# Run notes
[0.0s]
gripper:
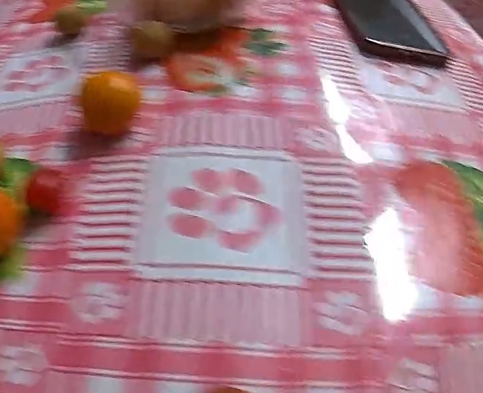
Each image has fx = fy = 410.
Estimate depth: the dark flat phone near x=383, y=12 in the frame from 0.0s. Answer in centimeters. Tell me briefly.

Around 29.4 centimeters.

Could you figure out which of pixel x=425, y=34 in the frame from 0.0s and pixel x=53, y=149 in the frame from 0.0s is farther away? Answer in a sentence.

It would be pixel x=425, y=34 in the frame from 0.0s.

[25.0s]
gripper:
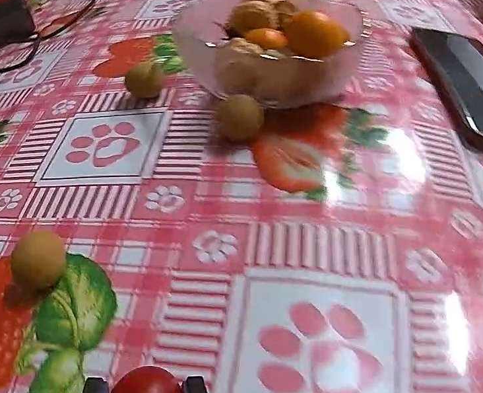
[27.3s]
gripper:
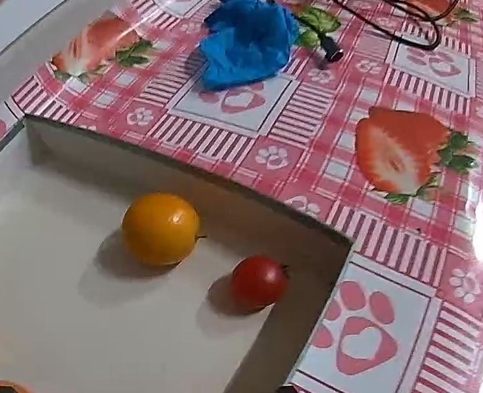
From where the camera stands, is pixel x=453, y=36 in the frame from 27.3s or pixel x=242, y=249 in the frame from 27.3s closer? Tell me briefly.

Looks like pixel x=242, y=249 in the frame from 27.3s.

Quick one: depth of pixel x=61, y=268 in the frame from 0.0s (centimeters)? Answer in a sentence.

It's about 15.8 centimeters away.

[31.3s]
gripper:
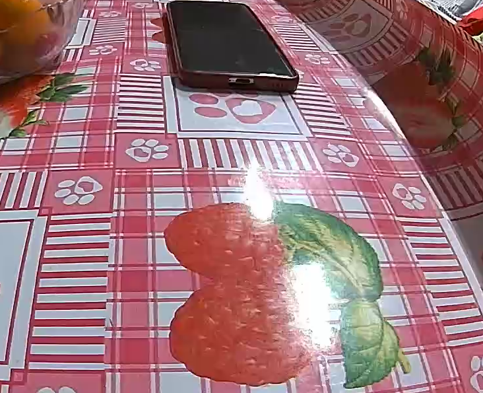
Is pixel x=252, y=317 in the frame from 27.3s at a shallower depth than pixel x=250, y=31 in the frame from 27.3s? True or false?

true

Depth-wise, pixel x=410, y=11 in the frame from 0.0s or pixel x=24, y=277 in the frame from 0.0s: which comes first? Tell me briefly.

Looks like pixel x=24, y=277 in the frame from 0.0s.

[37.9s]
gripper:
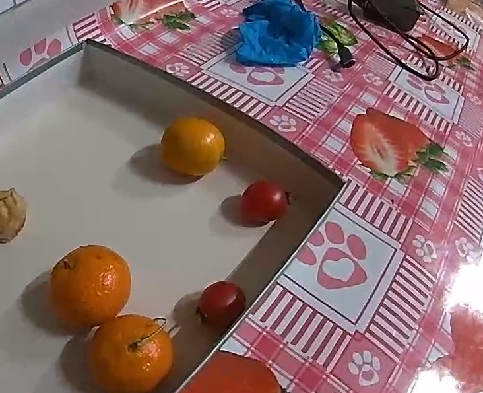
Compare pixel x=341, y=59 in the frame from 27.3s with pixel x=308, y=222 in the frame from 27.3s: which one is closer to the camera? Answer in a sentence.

Pixel x=308, y=222 in the frame from 27.3s is the nearer one.

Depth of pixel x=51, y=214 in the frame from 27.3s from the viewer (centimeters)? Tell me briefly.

Maybe 22.0 centimeters.

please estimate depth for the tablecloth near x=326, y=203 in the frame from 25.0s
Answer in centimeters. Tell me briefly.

Somewhere near 19.4 centimeters.

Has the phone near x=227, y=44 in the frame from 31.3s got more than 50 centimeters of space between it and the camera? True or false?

false

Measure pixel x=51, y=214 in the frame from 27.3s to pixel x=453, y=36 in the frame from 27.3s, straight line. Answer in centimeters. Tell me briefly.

Estimated: 38.2 centimeters.

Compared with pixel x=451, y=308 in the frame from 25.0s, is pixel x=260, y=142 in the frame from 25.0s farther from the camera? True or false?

true

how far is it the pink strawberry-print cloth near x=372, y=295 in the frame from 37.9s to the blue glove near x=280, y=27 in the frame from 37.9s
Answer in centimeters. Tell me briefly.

26.0 centimeters

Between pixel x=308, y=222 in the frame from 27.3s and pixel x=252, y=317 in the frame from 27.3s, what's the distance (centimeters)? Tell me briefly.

roughly 5.0 centimeters

